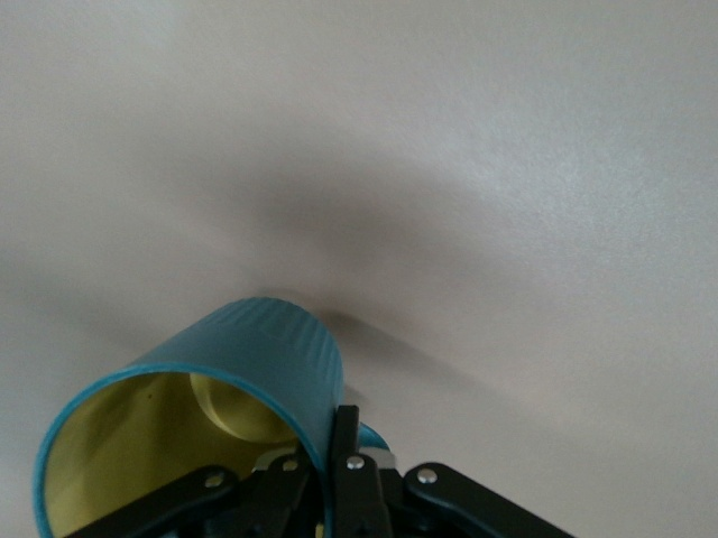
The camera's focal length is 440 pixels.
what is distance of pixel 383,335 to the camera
Roughly 8.6in
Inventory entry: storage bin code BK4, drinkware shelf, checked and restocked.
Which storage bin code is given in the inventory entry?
The storage bin code given is BK4.
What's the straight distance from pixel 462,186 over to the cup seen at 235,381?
Roughly 5.2in
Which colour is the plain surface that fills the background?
The background surface is a pale grey.
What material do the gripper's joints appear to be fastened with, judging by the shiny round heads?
Metal
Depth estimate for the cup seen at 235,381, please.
Roughly 4.7in
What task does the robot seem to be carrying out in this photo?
Gripping and moving a cup
